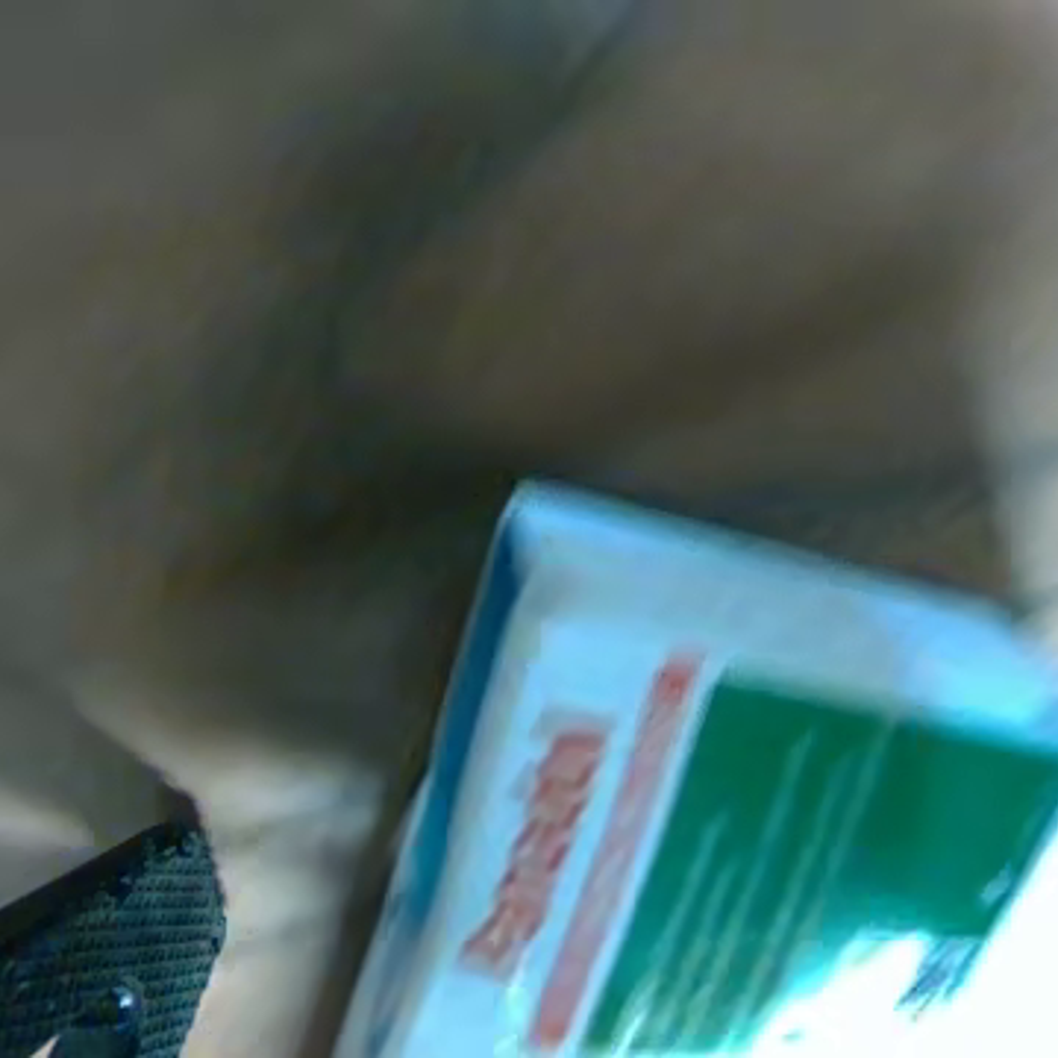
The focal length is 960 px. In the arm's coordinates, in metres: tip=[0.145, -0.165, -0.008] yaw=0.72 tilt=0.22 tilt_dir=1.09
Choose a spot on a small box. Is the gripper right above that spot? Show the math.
Small box: pixel (721, 824)
Spot straight below the gripper: (632, 868)
Gap right in the picture: about 0.003 m
Gap up in the picture: about 0.020 m
Picture right, in the arm's axes = (cos(yaw), sin(yaw)) = (cos(0.72), sin(0.72)) = (0.752, 0.659)
Picture up, in the arm's axes = (-sin(yaw), cos(yaw)) = (-0.659, 0.752)
Move = gap right * picture right + gap up * picture up = 0.003 * (0.752, 0.659) + 0.020 * (-0.659, 0.752) = (-0.011, 0.017) m
Target = tip + move = (0.145, -0.165) + (-0.011, 0.017) = (0.134, -0.148) m
Distance to move = sqrt((-0.011)^2 + 0.017^2) = 0.02025 m
Lined up (within 0.02 m)? 0.02025 >= 0.02, so no
